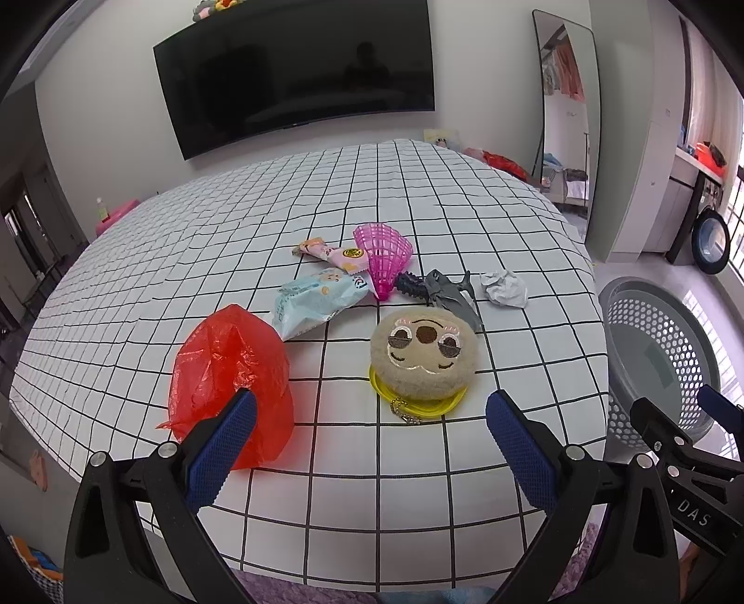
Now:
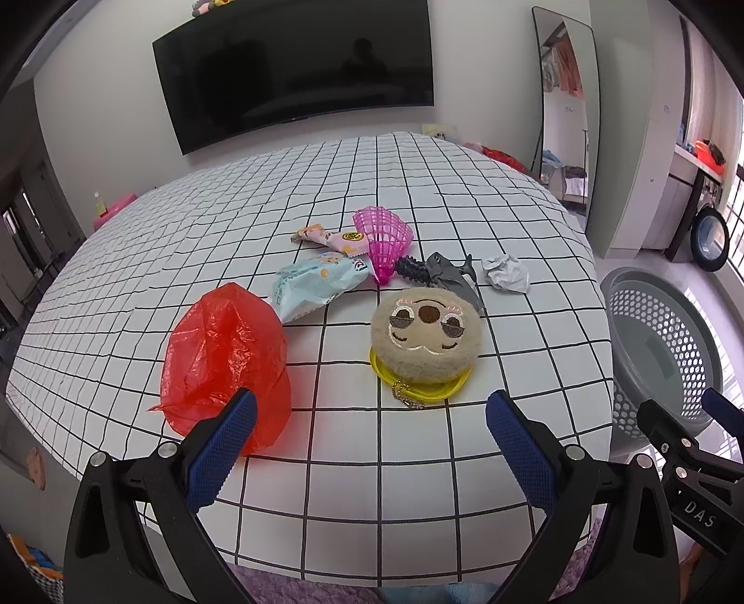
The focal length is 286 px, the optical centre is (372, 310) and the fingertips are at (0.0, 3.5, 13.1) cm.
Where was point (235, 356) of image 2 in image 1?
[240, 378]
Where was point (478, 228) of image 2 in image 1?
[478, 241]
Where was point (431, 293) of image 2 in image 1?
[429, 313]
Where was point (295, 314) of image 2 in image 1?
[296, 331]
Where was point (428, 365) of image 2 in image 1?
[425, 384]
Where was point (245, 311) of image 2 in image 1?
[248, 335]
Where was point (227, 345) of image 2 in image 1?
[232, 367]
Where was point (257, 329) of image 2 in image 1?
[261, 351]
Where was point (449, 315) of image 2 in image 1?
[446, 335]
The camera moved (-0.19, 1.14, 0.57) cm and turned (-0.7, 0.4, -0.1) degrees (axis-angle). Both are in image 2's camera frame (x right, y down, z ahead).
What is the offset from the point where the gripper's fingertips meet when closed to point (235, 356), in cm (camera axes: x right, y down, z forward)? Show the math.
Match in image 1: (240, 378)
Lens distortion: too large to triangulate
Depth by eye ≈ 13.4 cm
Right of the camera ≈ -7.1 cm
Down from the camera ≈ 2.3 cm
From the fingertips = (right, down, depth) − fingertips = (-7.1, 2.3, 13.4) − (0.0, 3.5, 13.1) = (-7.1, -1.2, 0.3) cm
Between the fingers? no
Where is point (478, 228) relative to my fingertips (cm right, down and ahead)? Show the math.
Match in image 1: (478, 241)
Lens distortion: too large to triangulate
Depth by eye ≈ 32.3 cm
Right of the camera ≈ 13.0 cm
Down from the camera ≈ -10.2 cm
From the fingertips = (right, down, depth) − fingertips = (13.0, -10.2, 32.3) − (0.0, 3.5, 13.1) = (13.0, -13.7, 19.2) cm
Between the fingers? no
